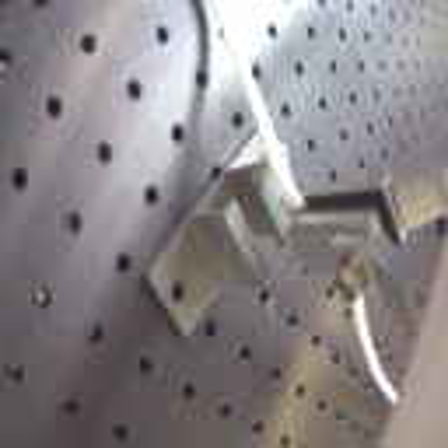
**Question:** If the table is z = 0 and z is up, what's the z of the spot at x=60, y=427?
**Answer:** Relative to the table, the height of the spot at x=60, y=427 is 0mm.

